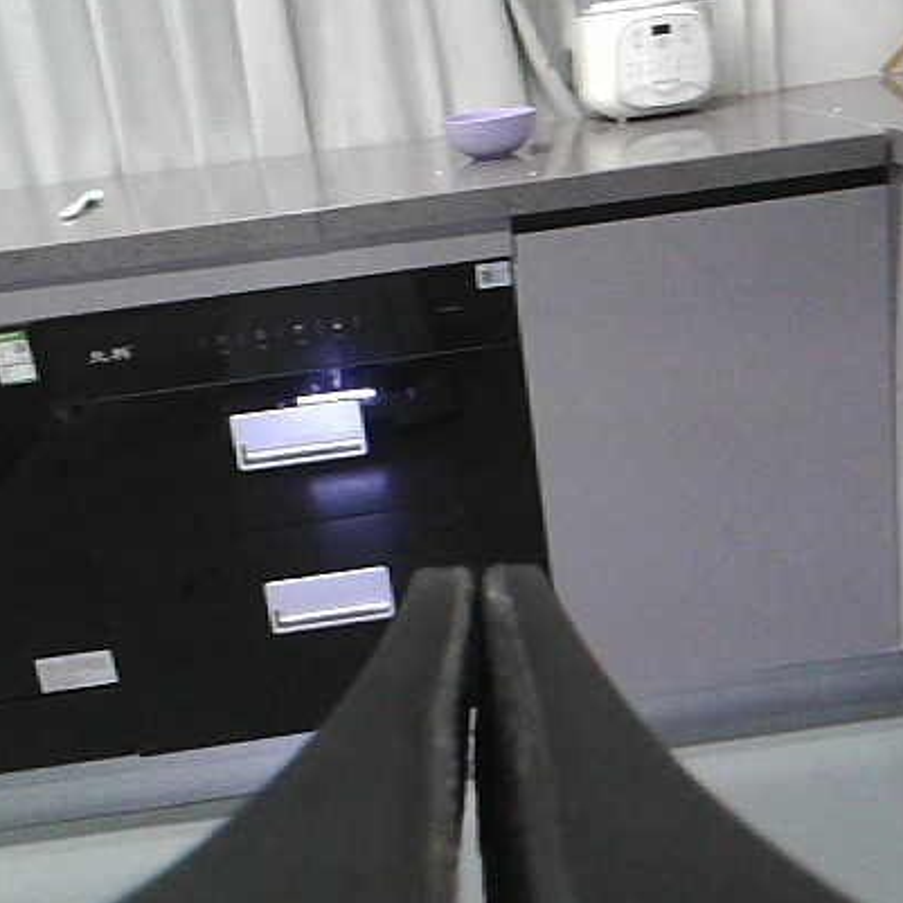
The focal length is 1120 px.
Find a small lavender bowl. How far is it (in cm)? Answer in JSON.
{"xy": [489, 133], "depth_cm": 150.9}
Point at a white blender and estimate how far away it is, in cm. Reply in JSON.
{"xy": [645, 28], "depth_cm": 169.9}
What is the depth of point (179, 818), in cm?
159.0
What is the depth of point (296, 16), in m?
1.886
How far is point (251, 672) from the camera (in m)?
1.533
